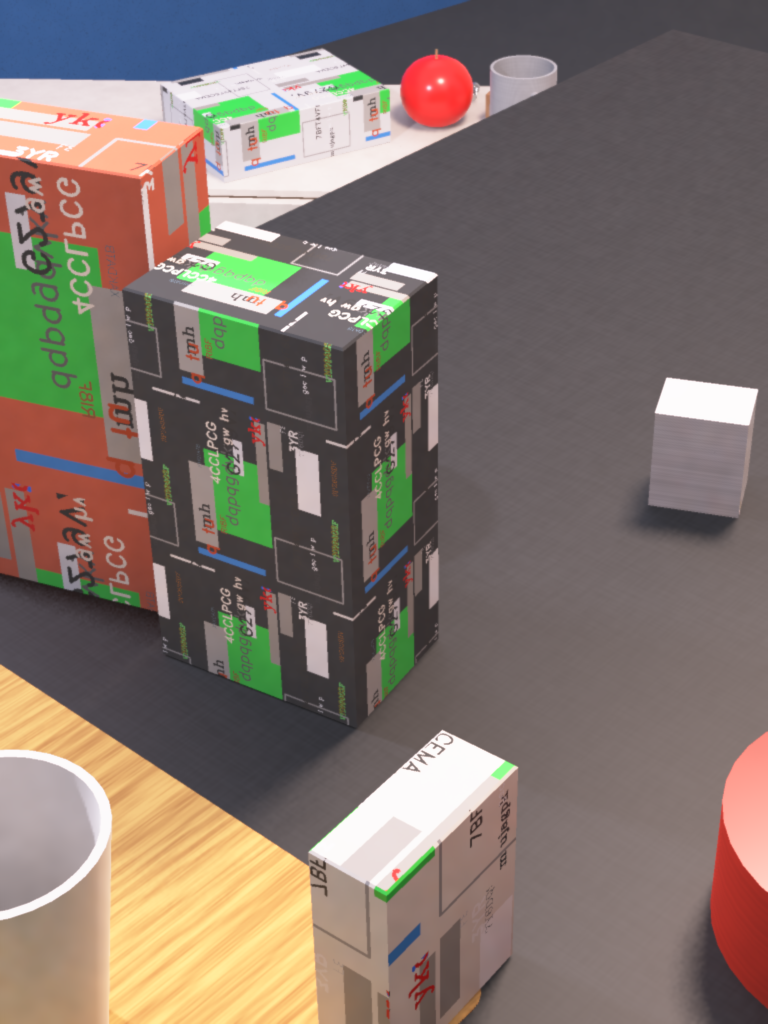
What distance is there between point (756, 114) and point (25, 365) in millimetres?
670

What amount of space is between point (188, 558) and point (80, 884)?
213mm

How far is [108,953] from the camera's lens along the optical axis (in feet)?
1.803

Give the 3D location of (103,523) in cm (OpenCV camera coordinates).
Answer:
(-11.8, 0.5, 74.7)

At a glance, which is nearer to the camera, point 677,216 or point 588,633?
point 588,633

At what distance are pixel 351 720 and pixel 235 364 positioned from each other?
154mm

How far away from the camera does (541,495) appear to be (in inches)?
32.77

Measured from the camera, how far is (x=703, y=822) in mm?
653

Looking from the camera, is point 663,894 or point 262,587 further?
point 262,587

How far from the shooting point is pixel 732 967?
0.594 metres

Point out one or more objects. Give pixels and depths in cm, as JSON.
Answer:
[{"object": "box", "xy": [417, 890], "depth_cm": 52.5}]

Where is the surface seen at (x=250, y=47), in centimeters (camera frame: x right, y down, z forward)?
(-27.8, -96.7, 370.6)

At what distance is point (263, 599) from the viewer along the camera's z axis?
2.260 ft

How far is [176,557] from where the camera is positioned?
703 mm

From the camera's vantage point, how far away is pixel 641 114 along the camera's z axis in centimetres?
121.6

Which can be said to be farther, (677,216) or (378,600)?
(677,216)

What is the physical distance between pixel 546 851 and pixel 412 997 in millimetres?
110

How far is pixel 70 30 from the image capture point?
11.200 feet
